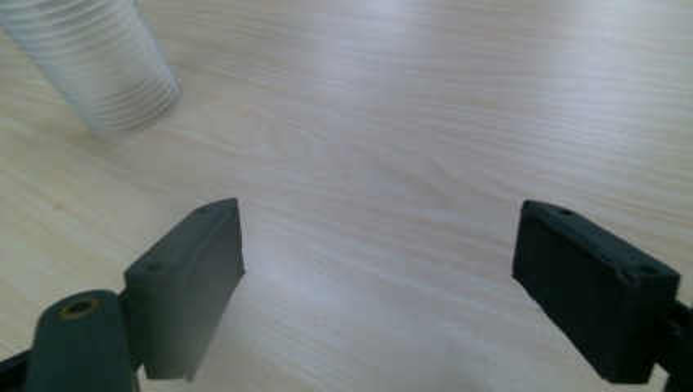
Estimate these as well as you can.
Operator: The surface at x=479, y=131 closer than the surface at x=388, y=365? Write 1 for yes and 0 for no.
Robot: 0
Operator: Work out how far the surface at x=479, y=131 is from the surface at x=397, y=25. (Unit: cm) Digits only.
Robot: 13.8
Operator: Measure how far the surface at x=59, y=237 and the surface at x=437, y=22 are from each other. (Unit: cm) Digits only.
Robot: 30.2
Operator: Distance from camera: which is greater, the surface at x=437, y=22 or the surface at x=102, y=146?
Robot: surface at x=437, y=22
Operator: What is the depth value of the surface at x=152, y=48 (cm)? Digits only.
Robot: 22.8
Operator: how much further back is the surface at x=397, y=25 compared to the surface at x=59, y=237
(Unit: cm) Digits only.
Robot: 10.2
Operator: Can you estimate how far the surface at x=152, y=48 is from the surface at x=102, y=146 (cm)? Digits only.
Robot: 7.4
